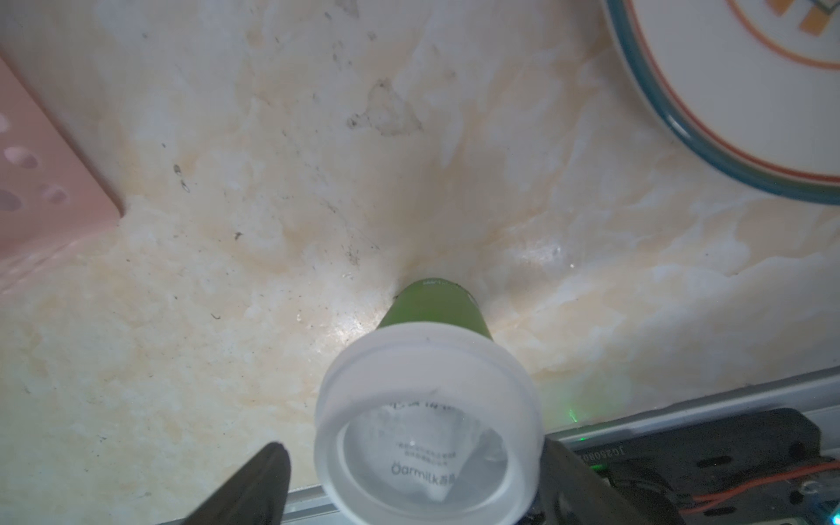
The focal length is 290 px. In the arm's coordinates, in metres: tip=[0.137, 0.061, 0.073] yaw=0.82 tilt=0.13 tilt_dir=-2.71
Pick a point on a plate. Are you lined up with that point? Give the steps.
Plate: pixel (736, 90)
Where the gripper would land: (432, 327)
Offset right in the image: about 0.094 m
Offset up in the image: about 0.099 m
Image right, in the arm's axes = (cos(yaw), sin(yaw)) = (cos(0.82), sin(0.82)) = (0.682, 0.731)
Image up, in the arm's axes = (-sin(yaw), cos(yaw)) = (-0.731, 0.682)
Move = offset right * image right + offset up * image up = 0.094 * (0.682, 0.731) + 0.099 * (-0.731, 0.682) = (-0.008, 0.136) m
New position = tip + move = (0.137, 0.061) + (-0.008, 0.136) = (0.129, 0.197) m
Distance to move = sqrt((-0.008)^2 + 0.136^2) = 0.136 m
Lined up (within 0.02 m)? 0.136 >= 0.02, so no
